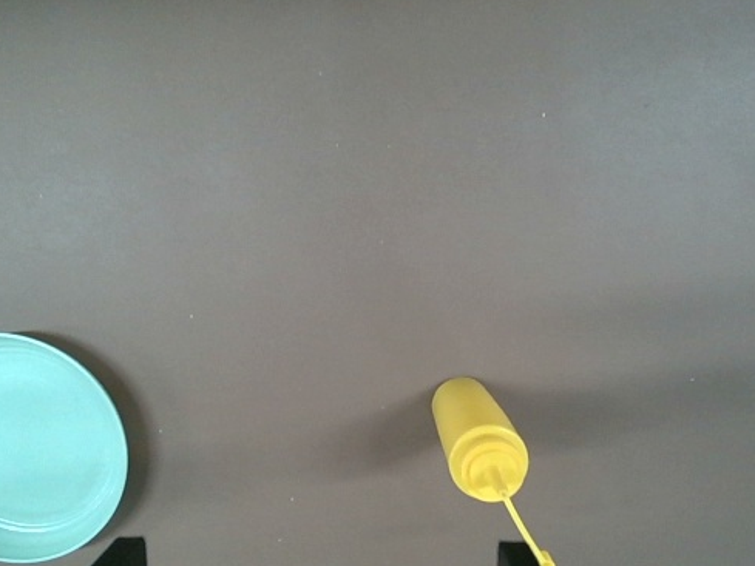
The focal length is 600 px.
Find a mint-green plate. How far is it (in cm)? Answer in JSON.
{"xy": [3, 434], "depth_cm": 50.1}
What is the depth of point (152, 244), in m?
0.474
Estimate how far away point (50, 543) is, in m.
0.508
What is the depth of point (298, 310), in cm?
48.1
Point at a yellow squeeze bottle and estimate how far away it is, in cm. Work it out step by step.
Pixel: (484, 449)
Edge pixels: (460, 489), (526, 468)
Span in pixels = sqrt((526 - 460)^2 + (489 - 468)^2) = 69 px
Actual span ≈ 4.1 cm
Depth = focal length * actual span / span in pixels = 600 * 4.1 / 69 = 35.7 cm
